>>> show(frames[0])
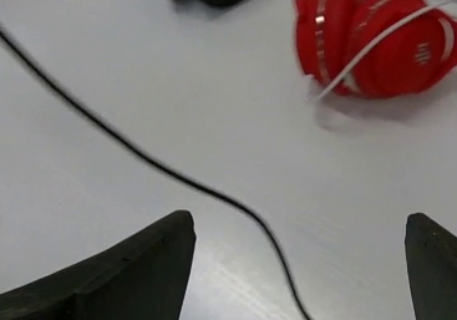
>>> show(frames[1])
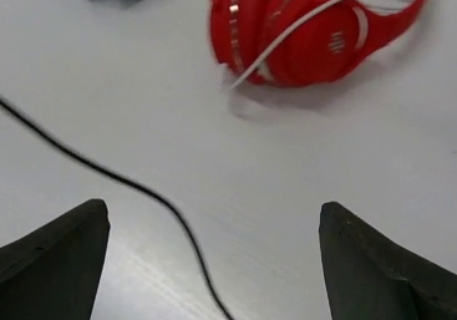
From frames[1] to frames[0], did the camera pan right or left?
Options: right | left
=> left
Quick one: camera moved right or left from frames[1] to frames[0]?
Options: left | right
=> left
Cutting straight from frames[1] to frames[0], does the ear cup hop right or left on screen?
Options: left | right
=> right
